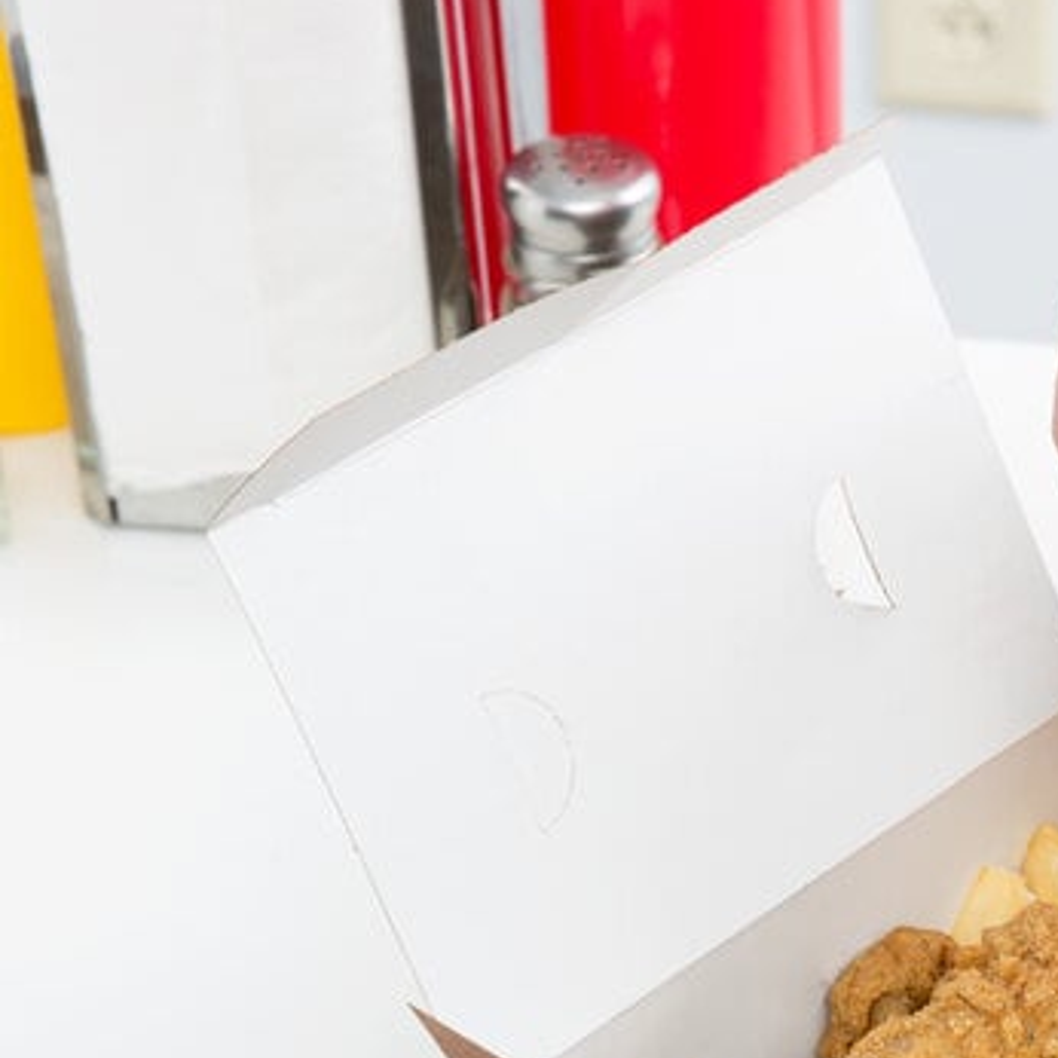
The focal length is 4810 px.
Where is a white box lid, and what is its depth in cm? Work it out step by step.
Position in the image: (655, 600)
Edges: (380, 894), (940, 307)
Apparent size = √((940 − 380)² + (894 − 307)²) = 811 px
Actual size ≈ 15.1 cm
Depth = focal length × actual size / apparent size = 4810 × 15.1 / 811 = 89.6 cm
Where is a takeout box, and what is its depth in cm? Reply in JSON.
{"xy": [781, 781], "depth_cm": 91.5}
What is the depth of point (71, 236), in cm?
104.4
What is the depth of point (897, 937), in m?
0.929
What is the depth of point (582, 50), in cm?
109.6
